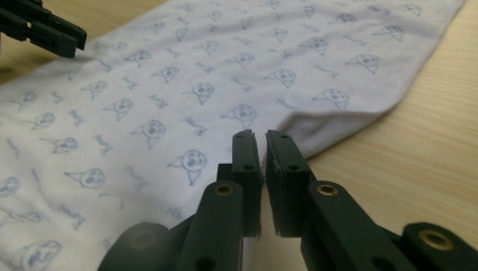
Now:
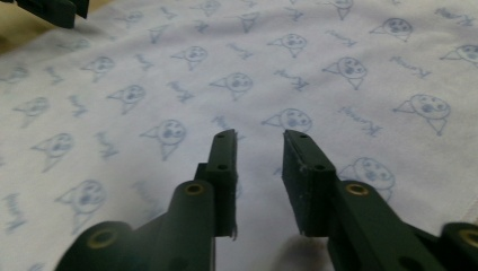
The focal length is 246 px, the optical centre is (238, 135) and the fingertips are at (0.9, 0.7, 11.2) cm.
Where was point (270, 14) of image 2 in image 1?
[260, 17]
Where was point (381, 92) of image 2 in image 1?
[338, 55]
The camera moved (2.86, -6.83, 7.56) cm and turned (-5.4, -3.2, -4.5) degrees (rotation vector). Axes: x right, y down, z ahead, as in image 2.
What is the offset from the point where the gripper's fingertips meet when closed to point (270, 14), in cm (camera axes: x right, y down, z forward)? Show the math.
In image 1: (260, 17)
Lens distortion: small
With the camera's turn undone = (260, 17) rotated by (5.4, 3.2, 4.5) degrees = (286, -11)
Shift in y = -11 - 14 = -25 px
Pixels from centre = -11 - 135 = -146 px
Depth = (focal length * move down - pixels from centre * move ahead) / shift = (246 * (-6.83) - (-146) * 7.56) / (-25) = (-1680.18 - (-1103.76)) / (-25) = -576.42 / (-25) = 23.1 cm
Right of the camera = (x - centre x) * depth / focal length = (270 - 238) * 23.1 / 246 = 3.0 cm
Down from the camera = (y - centre y) * depth / focal length = (14 - 135) * 23.1 / 246 = -11.4 cm
From the fingertips = (right, down, depth) - fingertips = (3.0, -11.4, 23.1) - (0.9, 0.7, 11.2) = (2.1, -12.1, 11.9) cm
Between the fingers? no
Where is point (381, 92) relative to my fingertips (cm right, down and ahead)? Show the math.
In image 1: (338, 55)
Lens distortion: small
With the camera's turn undone = (338, 55) rotated by (5.4, 3.2, 4.5) degrees = (366, 35)
Shift in y = 35 - 92 = -57 px
Pixels from centre = 35 - 135 = -100 px
Depth = (focal length * move down - pixels from centre * move ahead) / shift = (246 * (-6.83) - (-100) * 7.56) / (-57) = (-1680.18 - (-756)) / (-57) = -924.18 / (-57) = 16.2 cm
Right of the camera = (x - centre x) * depth / focal length = (381 - 238) * 16.2 / 246 = 9.4 cm
Down from the camera = (y - centre y) * depth / focal length = (92 - 135) * 16.2 / 246 = -2.8 cm
From the fingertips = (right, down, depth) - fingertips = (9.4, -2.8, 16.2) - (0.9, 0.7, 11.2) = (8.5, -3.5, 5.0) cm
Between the fingers? no
